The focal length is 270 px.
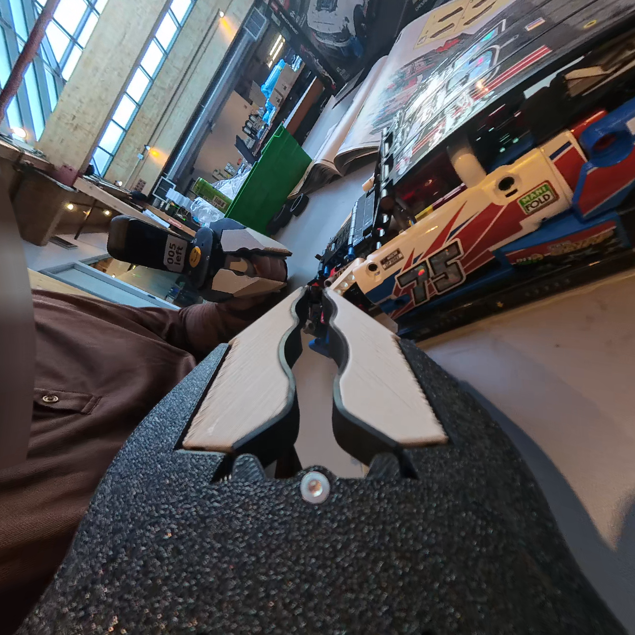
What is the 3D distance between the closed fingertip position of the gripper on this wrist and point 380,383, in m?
0.083

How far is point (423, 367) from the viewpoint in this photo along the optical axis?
0.085 meters

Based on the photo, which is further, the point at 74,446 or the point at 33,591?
the point at 74,446

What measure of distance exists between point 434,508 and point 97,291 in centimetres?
539.0

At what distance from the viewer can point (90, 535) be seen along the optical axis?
0.048 m

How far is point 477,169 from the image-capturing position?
0.345 feet

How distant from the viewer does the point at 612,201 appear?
8.4 cm

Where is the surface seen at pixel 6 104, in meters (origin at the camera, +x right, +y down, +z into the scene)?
(-4.177, -2.866, 3.582)

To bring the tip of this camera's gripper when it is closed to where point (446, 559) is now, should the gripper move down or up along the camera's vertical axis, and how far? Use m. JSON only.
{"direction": "down", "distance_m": 0.053}

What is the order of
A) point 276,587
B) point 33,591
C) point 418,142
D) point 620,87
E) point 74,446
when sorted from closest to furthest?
point 276,587, point 620,87, point 418,142, point 33,591, point 74,446

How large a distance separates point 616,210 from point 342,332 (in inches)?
3.90

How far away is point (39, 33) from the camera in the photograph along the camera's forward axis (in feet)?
11.708

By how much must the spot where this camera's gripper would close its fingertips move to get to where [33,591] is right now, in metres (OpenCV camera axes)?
(-0.185, 0.193, 0.021)

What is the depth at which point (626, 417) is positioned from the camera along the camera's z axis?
8.2cm

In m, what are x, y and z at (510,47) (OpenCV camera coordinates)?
(0.072, -0.101, 0.100)

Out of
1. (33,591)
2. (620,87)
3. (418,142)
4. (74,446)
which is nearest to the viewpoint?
(620,87)

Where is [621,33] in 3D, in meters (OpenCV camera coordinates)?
(0.083, -0.077, 0.073)

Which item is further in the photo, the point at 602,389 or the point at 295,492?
the point at 602,389

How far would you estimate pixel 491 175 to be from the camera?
0.105 meters

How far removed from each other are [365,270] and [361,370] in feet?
0.247

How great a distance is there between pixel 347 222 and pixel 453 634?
0.188 metres

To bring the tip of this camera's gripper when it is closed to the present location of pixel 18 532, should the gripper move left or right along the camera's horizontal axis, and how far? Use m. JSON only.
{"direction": "left", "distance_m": 0.204}

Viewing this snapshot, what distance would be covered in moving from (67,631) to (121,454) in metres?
0.029

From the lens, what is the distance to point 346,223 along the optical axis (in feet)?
0.623

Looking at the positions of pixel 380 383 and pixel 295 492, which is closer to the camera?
pixel 295 492

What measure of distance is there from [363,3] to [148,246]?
26.35 inches

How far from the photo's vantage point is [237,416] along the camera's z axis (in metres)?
0.069
